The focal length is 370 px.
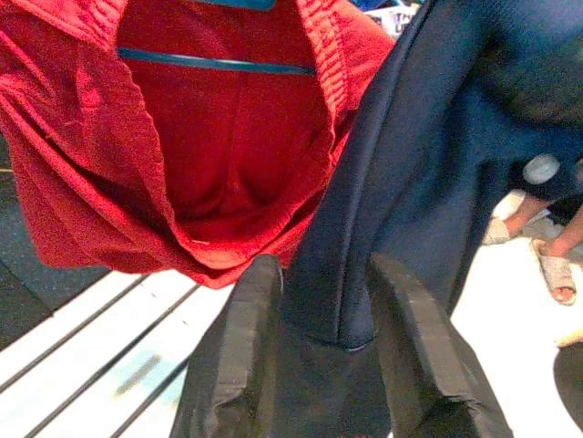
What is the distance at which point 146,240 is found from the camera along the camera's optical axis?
364 mm

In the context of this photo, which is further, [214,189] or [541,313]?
[541,313]

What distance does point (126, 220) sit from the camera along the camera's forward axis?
1.132ft

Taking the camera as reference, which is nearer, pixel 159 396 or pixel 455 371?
pixel 455 371

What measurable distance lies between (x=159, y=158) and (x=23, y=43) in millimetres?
113

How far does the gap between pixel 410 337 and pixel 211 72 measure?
290mm

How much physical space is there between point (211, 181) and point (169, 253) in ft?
0.290

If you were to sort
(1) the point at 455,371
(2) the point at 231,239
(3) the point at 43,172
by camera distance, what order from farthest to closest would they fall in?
(2) the point at 231,239 → (3) the point at 43,172 → (1) the point at 455,371

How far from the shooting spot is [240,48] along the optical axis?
292mm

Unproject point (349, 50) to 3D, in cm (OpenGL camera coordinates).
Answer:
(4.4, 13.3, -29.2)

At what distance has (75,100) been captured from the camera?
10.88 inches

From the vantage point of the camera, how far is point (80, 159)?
30.4 cm

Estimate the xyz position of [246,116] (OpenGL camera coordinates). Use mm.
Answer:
(-44, 95, -345)

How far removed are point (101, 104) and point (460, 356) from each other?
0.293 meters

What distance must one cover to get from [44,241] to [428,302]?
456 mm

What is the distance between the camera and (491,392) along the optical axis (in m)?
0.060

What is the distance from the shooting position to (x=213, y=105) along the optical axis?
0.330 m

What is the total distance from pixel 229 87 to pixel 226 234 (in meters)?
0.184

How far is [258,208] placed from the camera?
0.446 meters

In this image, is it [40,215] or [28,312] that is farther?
[28,312]

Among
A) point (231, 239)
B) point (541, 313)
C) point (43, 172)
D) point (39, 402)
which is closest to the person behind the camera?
point (43, 172)

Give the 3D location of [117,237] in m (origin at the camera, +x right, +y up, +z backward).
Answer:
(-0.181, -0.020, -0.381)

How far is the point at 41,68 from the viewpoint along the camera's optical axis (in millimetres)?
260
